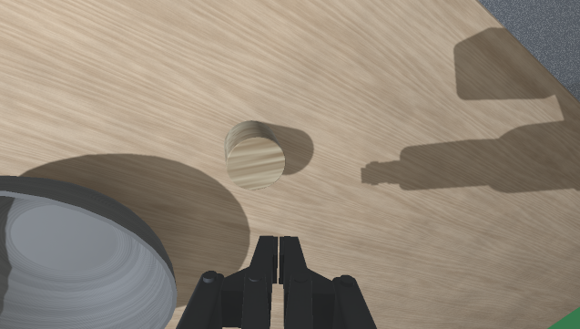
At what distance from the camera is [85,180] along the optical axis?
7.18 inches

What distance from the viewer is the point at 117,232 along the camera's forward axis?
20.5 centimetres

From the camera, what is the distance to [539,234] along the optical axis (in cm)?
38.5

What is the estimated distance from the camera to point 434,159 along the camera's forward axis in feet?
0.860

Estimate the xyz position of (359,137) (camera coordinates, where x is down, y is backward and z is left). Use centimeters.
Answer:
(-2.2, -22.7, -5.6)

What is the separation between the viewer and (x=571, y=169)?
1.071ft

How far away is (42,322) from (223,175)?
193mm

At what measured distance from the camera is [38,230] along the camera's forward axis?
0.612ft

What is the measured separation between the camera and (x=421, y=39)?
20.0 cm

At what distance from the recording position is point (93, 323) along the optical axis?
212 millimetres

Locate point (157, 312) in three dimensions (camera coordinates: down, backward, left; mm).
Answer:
(119, -203, 108)
